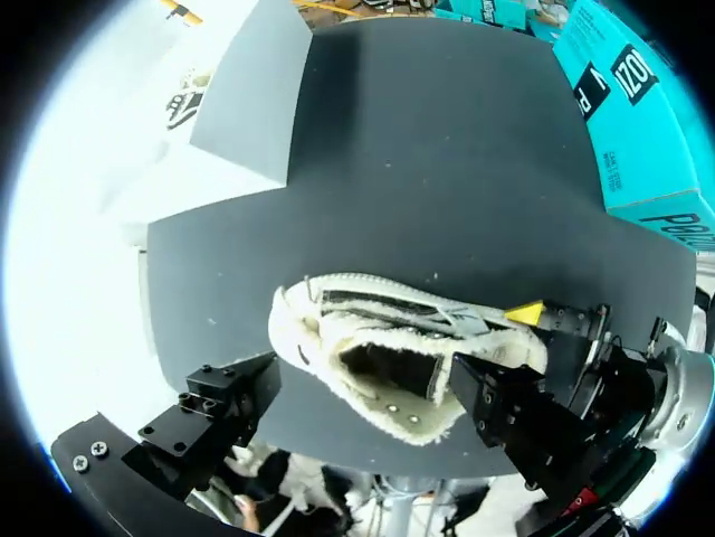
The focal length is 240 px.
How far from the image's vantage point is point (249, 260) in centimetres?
27.1

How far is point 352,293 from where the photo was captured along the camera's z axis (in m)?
0.21

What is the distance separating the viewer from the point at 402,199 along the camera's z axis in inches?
8.82

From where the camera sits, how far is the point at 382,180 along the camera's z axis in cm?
22.7

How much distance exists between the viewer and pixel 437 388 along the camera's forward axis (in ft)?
0.49

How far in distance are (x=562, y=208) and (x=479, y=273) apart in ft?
0.42

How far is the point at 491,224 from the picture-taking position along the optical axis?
205 millimetres

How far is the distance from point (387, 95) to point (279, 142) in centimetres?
13.5

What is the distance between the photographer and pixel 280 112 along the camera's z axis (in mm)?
207

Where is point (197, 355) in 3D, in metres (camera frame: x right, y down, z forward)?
(-0.290, 0.139, 0.320)

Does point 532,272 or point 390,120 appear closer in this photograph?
point 532,272

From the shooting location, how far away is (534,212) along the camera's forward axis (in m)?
0.19

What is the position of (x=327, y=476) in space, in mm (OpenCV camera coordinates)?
(-156, 868, 739)

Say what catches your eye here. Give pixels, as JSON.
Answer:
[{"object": "shoe", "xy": [390, 357]}]

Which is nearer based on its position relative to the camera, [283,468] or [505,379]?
[505,379]

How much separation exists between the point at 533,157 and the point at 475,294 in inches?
6.61

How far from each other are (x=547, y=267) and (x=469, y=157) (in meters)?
0.14

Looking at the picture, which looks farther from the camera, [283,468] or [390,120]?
[283,468]
